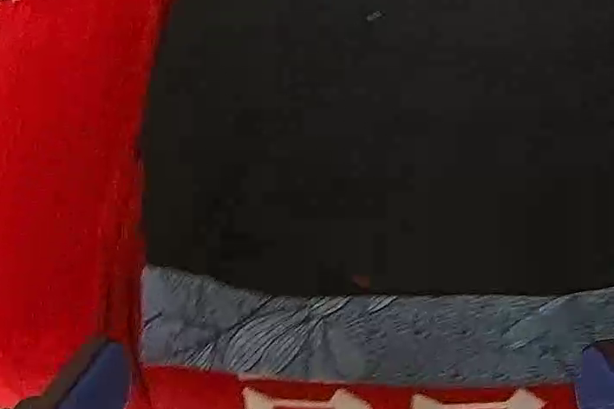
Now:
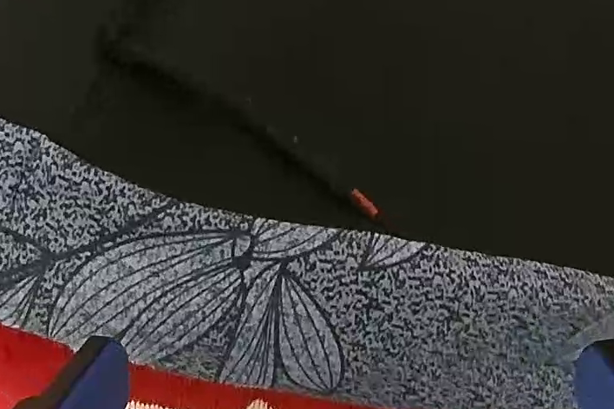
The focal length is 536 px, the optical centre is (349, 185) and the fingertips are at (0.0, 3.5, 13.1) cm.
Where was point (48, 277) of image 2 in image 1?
[219, 342]
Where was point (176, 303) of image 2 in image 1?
[279, 344]
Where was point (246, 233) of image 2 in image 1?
[306, 306]
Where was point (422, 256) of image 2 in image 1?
[395, 302]
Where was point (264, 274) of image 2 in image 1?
[317, 324]
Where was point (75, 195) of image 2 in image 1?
[226, 301]
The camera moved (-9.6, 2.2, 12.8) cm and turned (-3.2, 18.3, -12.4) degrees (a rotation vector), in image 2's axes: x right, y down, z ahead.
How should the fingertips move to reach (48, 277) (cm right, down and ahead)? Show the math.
Match in image 1: (219, 342)
Lens distortion: too large to triangulate
Depth by eye ≈ 12.4 cm
Right of the camera ≈ -8.0 cm
Down from the camera ≈ 2.4 cm
From the fingertips = (right, down, depth) − fingertips = (-8.0, 2.4, 12.4) − (0.0, 3.5, 13.1) = (-8.0, -1.1, -0.7) cm
Would closing now pinch that exact spot? no
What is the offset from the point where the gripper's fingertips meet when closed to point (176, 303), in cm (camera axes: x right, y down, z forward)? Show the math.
Match in image 1: (279, 344)
Lens distortion: small
Without the rotation = (279, 344) rotated by (3.2, -18.3, 12.4) degrees = (60, 287)
Shift in x = 60 − 176 = -116 px
Pixels from centre = 60 − 349 = -289 px
Depth = (focal length × move right − pixels from centre × move ahead) ÷ shift = (536 × (-9.6) − (-289) × 12.8) ÷ (-116) = (-5145.6 − (-3699.2)) ÷ (-116) = -1446.4 ÷ (-116) = 12.5 cm
Right of the camera ≈ -4.3 cm
Down from the camera ≈ 2.9 cm
From the fingertips = (right, down, depth) − fingertips = (-4.3, 2.9, 12.5) − (0.0, 3.5, 13.1) = (-4.3, -0.6, -0.6) cm
Would closing now pinch that exact spot? maybe
